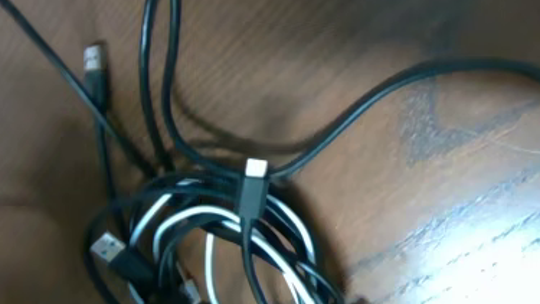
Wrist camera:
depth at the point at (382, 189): 0.21 m
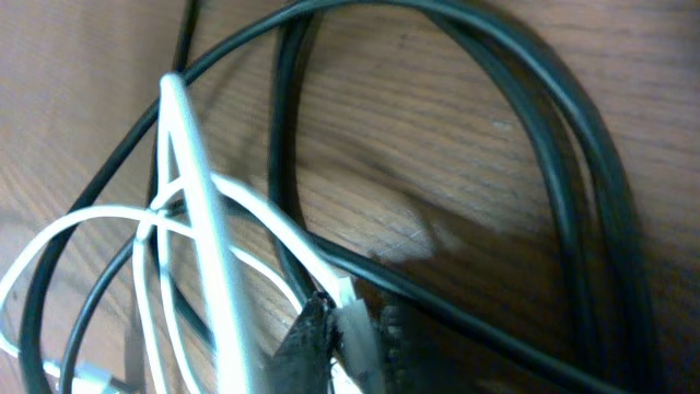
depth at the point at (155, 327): 0.15 m
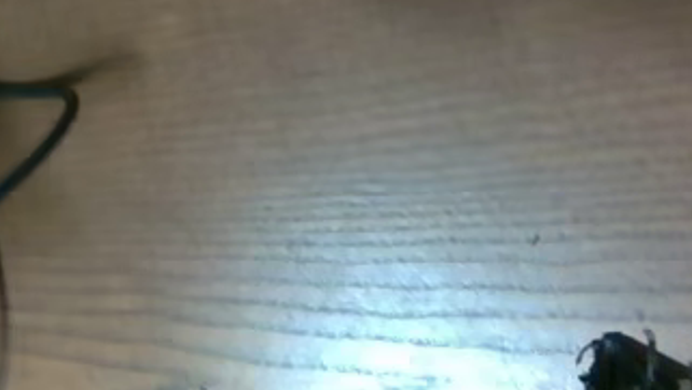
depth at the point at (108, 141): 0.24 m
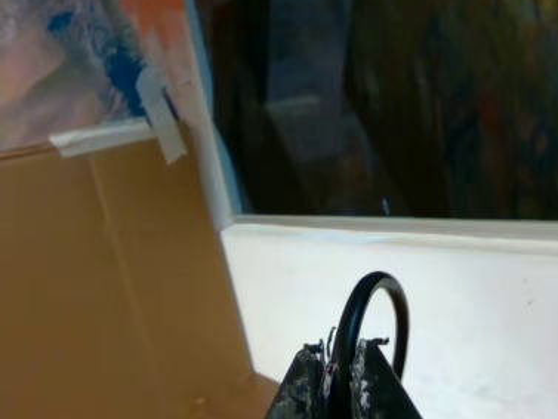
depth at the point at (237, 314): 1.12 m
